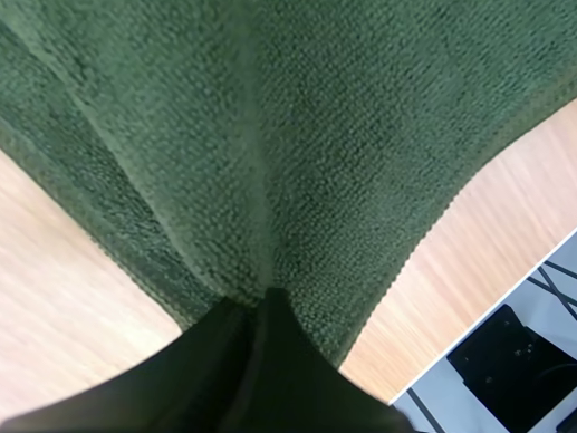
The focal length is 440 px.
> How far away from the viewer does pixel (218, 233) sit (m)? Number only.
0.13
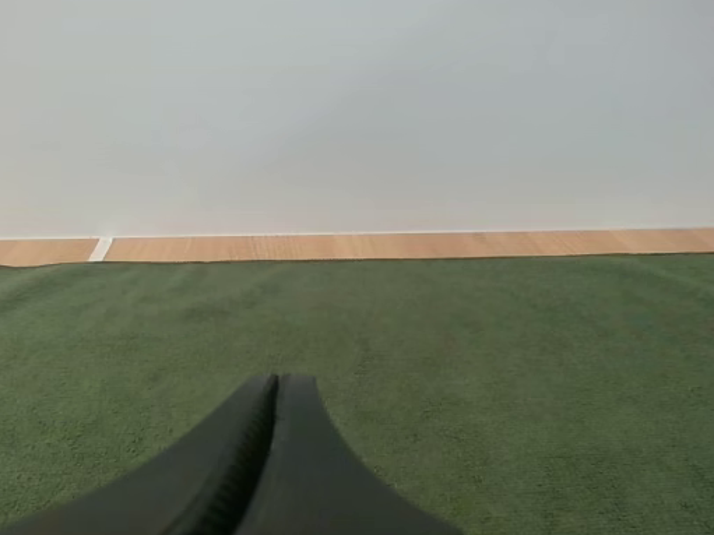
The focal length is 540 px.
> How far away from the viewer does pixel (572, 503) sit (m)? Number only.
0.26
